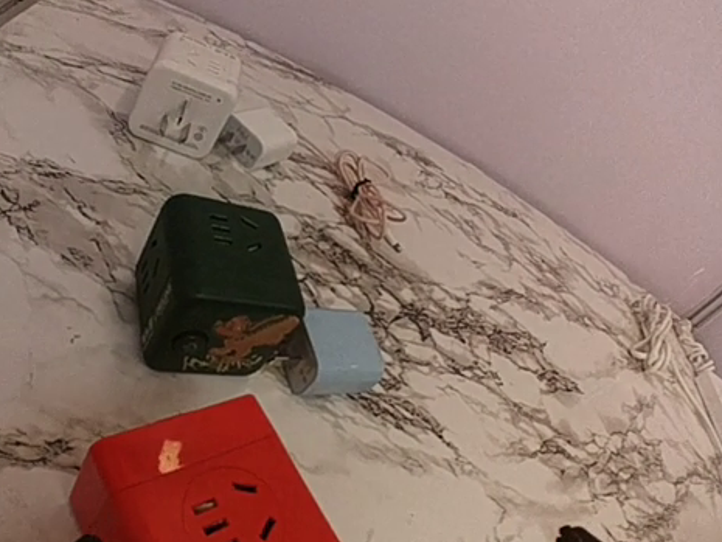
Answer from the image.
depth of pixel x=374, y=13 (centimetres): 51.9
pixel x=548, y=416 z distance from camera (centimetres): 37.4
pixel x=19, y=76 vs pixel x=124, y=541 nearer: pixel x=124, y=541
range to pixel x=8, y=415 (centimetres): 16.0
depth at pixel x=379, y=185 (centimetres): 45.3
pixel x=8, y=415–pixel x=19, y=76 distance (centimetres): 23.5
